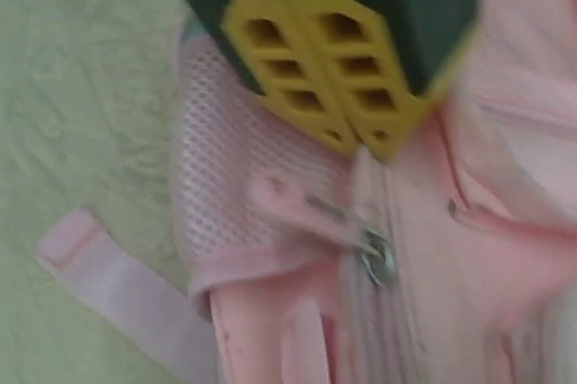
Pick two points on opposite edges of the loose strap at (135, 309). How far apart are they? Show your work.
Actual size ≈ 2.5 cm
Edge pixels: (118, 329), (163, 279)
Size in the image = √((163 - 118)² + (329 - 279)²) = 67 px
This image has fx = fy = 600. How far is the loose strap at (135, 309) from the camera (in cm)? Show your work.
Distance from the camera = focal length · actual size / size in the image = 600 · 2.5 / 67 = 22.4 cm
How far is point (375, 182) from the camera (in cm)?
16.3
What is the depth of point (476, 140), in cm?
16.7
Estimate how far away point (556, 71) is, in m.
0.215
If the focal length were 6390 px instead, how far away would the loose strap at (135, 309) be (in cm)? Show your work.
Distance from the camera = focal length · actual size / size in the image = 6390 · 2.5 / 67 = 238.4 cm
